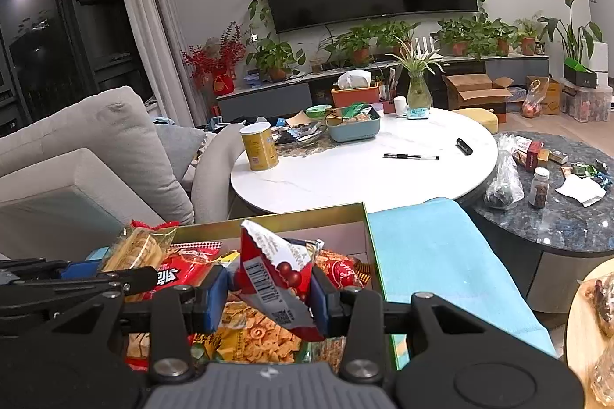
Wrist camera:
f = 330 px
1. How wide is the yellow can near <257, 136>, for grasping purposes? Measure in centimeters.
7.7 cm.
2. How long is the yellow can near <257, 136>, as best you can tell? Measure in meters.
0.129 m.
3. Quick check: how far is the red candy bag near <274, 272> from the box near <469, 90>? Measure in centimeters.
212.2 cm.
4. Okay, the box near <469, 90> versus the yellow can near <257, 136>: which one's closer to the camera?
The yellow can.
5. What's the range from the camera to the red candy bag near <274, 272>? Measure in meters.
0.119 m.
